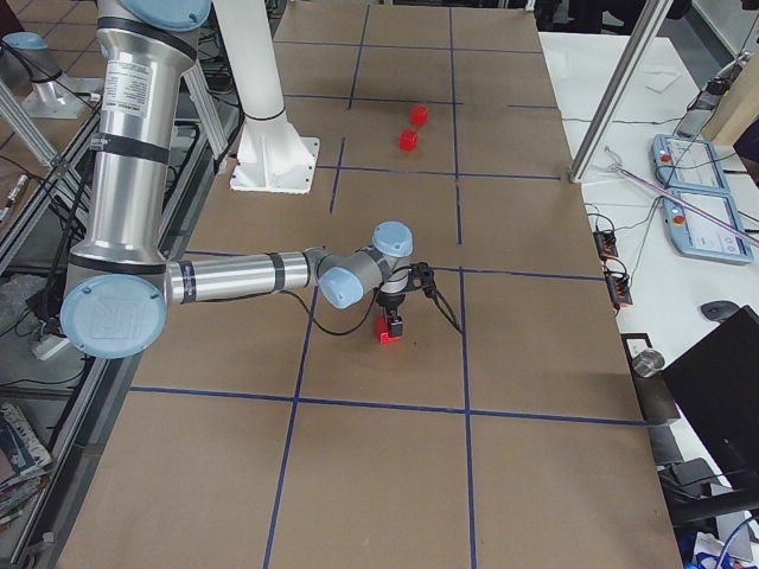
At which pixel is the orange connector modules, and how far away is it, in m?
(617, 282), 1.293 m
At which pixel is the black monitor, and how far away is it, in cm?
(715, 387), 85.9 cm
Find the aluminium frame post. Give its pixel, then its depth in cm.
(643, 31), 105.0 cm
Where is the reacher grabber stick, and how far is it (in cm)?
(619, 166), 164.8 cm
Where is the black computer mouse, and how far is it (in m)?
(719, 311), 1.259 m
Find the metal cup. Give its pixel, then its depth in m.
(645, 364), 1.084 m
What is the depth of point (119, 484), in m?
0.920
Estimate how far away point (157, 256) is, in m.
0.597
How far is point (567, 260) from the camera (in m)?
1.261
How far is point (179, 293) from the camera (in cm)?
74.3
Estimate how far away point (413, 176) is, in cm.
146.1
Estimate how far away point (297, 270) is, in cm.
86.0
